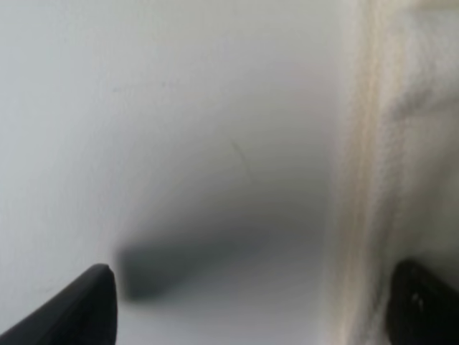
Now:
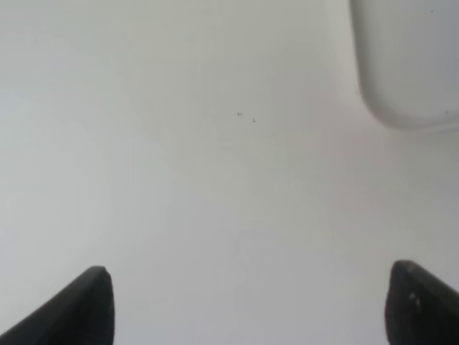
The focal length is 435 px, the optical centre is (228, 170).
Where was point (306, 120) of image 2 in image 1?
out of view
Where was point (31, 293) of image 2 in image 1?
out of view
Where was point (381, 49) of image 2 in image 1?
out of view
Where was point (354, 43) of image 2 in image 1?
out of view
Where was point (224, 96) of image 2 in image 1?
out of view
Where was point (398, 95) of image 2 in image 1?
out of view
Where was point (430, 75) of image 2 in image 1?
out of view
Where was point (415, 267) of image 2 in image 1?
on the gripper
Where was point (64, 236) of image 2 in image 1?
out of view
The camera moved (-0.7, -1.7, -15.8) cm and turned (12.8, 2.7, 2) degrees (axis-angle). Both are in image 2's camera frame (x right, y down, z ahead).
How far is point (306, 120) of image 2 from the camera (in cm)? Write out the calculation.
Same point in image 1: out of view, so can't triangulate
Depth ≈ 25.8 cm
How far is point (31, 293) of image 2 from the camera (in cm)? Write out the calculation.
Same point in image 1: out of view, so can't triangulate
Depth ≈ 28.0 cm
